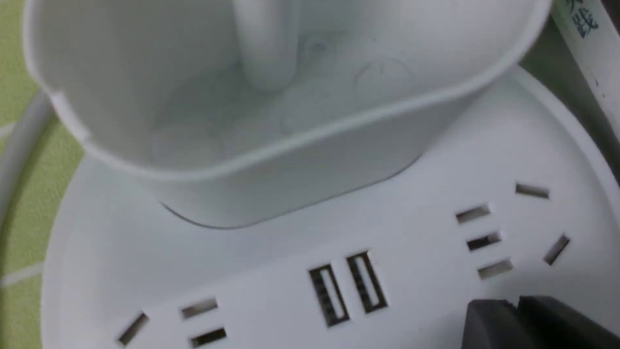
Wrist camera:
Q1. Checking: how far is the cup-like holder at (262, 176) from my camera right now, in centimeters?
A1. The depth is 8.2 centimeters.

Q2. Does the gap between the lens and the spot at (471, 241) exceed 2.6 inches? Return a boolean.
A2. true

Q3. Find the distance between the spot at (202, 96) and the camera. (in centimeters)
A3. 13.3 centimeters from the camera.

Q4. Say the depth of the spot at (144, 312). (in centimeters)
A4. About 12.1 centimeters.

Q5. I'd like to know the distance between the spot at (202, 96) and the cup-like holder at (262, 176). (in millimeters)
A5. Close to 57 millimeters.

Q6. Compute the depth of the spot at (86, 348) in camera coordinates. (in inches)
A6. It's roughly 4.7 inches from the lens.

